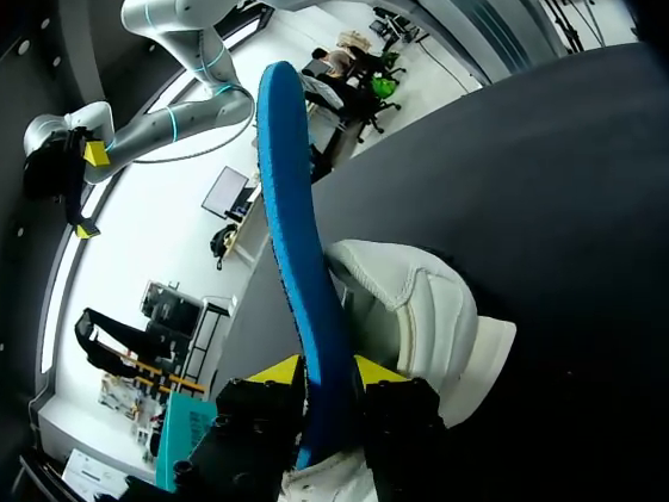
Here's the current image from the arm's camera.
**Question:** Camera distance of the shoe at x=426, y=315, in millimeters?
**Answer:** 107 mm

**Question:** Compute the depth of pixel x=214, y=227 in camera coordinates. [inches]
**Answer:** 109.7 in

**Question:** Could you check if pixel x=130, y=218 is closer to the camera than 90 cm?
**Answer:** Nope

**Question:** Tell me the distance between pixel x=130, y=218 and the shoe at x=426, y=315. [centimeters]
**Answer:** 331.3 cm

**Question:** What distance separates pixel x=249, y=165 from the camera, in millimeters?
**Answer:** 3061 mm

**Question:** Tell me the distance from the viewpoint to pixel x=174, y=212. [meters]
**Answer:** 2.561 m

